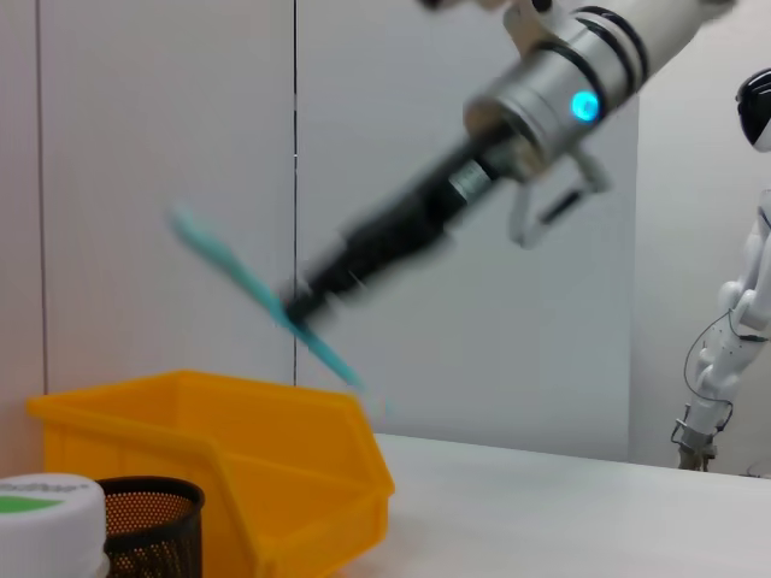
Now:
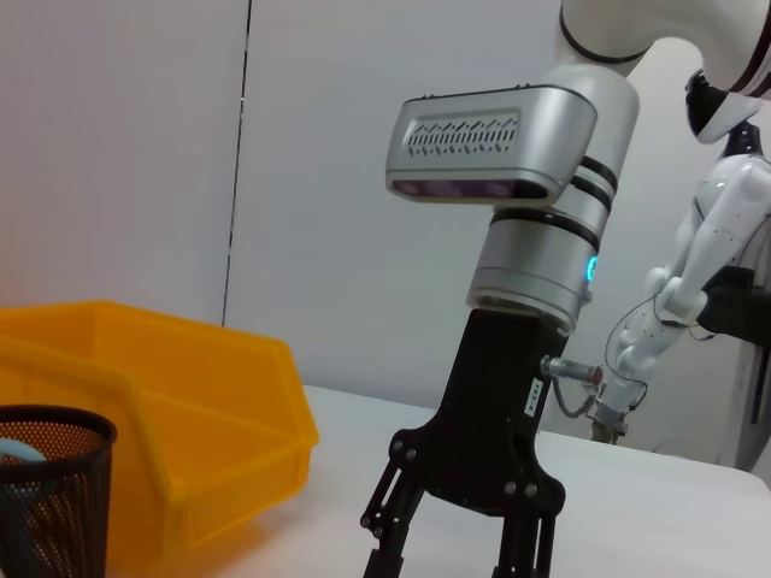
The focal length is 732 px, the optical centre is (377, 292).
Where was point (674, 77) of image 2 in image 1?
[722, 88]
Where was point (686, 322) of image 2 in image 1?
[765, 335]
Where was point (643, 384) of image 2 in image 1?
[728, 403]
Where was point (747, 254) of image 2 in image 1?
out of view
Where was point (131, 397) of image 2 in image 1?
[216, 462]
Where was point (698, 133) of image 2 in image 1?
[754, 142]
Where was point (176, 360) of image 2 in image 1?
[254, 422]
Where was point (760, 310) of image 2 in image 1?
out of view
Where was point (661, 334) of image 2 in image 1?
[741, 349]
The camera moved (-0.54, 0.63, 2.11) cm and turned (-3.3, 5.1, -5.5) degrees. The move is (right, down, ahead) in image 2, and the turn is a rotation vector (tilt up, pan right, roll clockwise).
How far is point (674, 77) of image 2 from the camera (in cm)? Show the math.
In image 1: (722, 88)
Lens distortion: small
Corrected for the turn = (722, 88) rotated by (3.3, -5.1, 5.5) degrees = (670, 81)
Shift in x = 670 − 674 = -4 px, too small to triangulate
Estimated depth ≈ 227.3 cm
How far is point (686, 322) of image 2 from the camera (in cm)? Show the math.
In image 1: (765, 335)
Lens distortion: small
Corrected for the turn = (765, 335) rotated by (3.3, -5.1, 5.5) degrees = (681, 324)
Shift in x = 681 − 686 = -5 px, too small to triangulate
Estimated depth ≈ 186.4 cm
